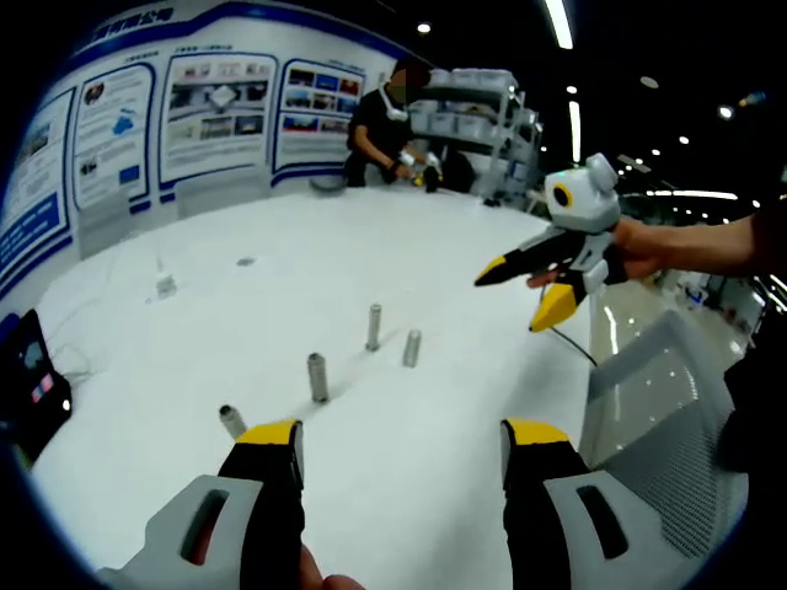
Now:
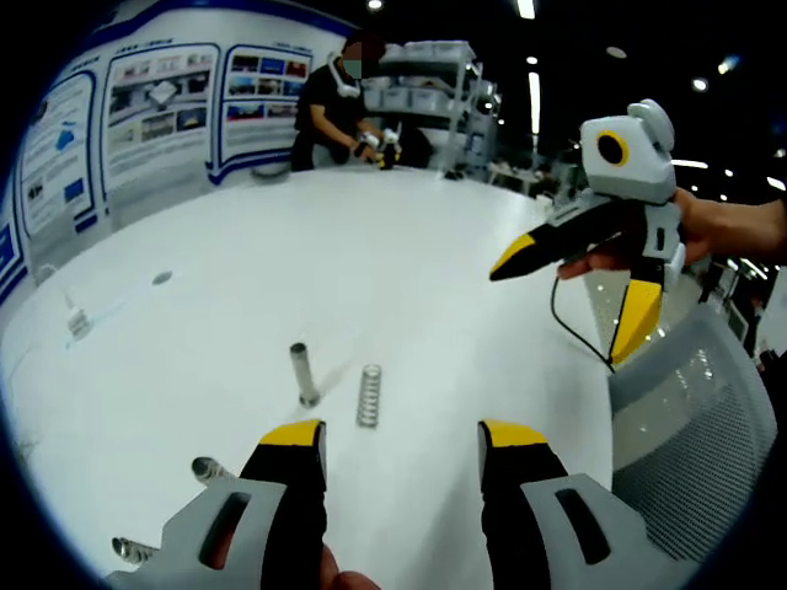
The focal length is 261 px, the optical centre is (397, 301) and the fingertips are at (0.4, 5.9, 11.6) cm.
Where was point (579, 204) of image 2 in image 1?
[543, 235]
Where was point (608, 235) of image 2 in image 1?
[564, 257]
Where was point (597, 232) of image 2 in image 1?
[556, 255]
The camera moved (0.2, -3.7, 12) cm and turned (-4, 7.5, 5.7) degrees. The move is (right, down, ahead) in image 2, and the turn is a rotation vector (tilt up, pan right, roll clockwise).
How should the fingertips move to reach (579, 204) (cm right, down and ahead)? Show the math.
Match in image 1: (543, 235)
Lens distortion: too large to triangulate
Depth by eye: about 16.8 cm
Right of the camera: about 15.2 cm
Down from the camera: about -8.1 cm
From the fingertips = (right, down, depth) - fingertips = (15.2, -8.1, 16.8) - (0.4, 5.9, 11.6) = (14.8, -14.0, 5.2) cm
Would closing now pinch that exact spot? no
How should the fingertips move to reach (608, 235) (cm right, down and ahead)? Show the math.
Match in image 1: (564, 257)
Lens distortion: too large to triangulate
Depth by eye: about 15.4 cm
Right of the camera: about 16.9 cm
Down from the camera: about -5.3 cm
From the fingertips = (right, down, depth) - fingertips = (16.9, -5.3, 15.4) - (0.4, 5.9, 11.6) = (16.5, -11.2, 3.8) cm
Would closing now pinch that exact spot? no
